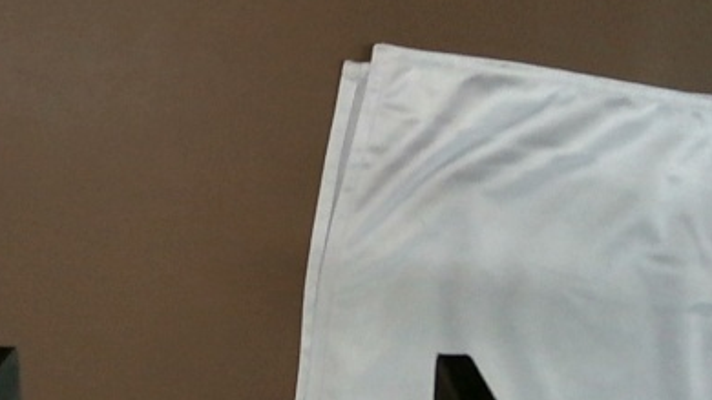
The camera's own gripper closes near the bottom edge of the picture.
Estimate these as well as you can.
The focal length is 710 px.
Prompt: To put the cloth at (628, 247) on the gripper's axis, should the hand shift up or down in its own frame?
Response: down

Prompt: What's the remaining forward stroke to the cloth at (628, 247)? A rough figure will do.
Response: about 34 cm

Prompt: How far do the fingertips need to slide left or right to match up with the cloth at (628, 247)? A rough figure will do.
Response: right by 27 cm

